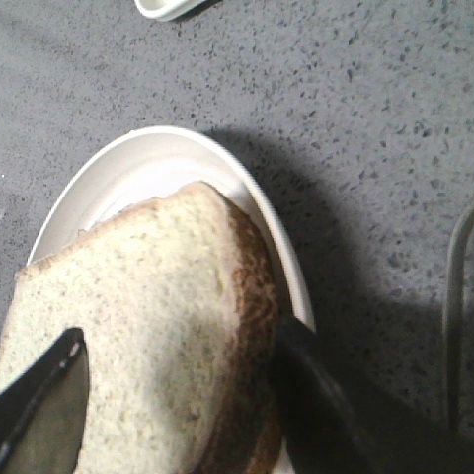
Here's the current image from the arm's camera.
How far should you strafe to line up with the bread?

left by 0.6 centimeters

The plate at <148, 163>: how do the jaws need to move on all three axes to get there?

left by 1.6 centimeters, up by 2.0 centimeters, forward by 11.7 centimeters

What is the projected distance from the fingertips to the bread along the approach direction?

approx. 3.1 centimeters

